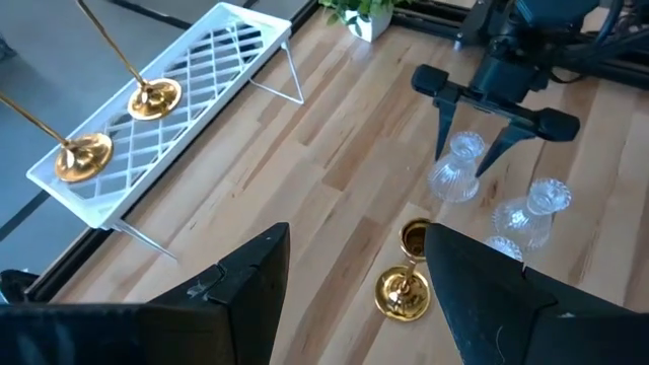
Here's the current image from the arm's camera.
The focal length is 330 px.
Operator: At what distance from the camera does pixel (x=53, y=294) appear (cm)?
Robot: 46.0cm
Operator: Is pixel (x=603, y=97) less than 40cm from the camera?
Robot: no
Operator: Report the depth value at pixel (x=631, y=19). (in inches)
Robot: 22.3in
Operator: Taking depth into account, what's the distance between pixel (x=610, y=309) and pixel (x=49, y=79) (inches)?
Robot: 113.0in
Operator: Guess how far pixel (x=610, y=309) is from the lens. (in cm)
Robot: 5.5cm
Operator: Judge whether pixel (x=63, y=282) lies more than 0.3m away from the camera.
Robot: yes
